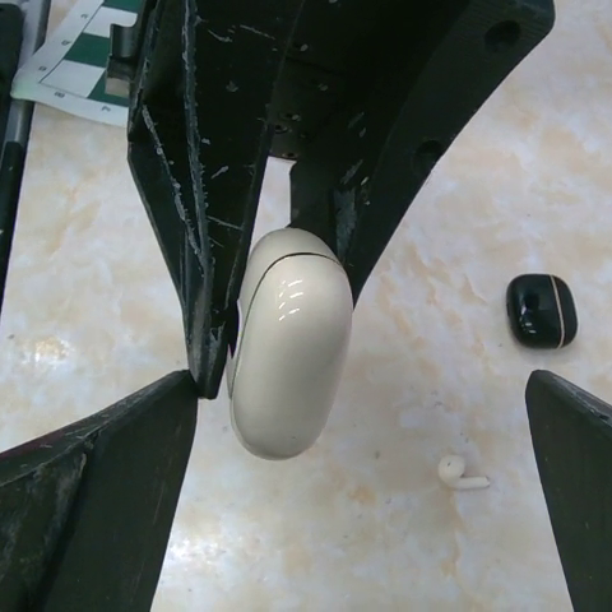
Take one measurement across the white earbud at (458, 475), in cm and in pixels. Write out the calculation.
Real span ≈ 2.8 cm
Edges: (440, 460), (476, 489)
Span in pixels = √((476 − 440)² + (489 − 460)²) = 46 px
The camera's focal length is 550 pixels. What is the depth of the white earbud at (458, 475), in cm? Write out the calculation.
Distance = focal length × real span ÷ span in pixels = 550 × 2.8 ÷ 46 = 33.5 cm
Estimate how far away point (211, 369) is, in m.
0.145
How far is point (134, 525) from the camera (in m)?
0.107
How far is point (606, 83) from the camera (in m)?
0.511
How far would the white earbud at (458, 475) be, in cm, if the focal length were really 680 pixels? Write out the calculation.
Distance = focal length × real span ÷ span in pixels = 680 × 2.8 ÷ 46 = 41.4 cm
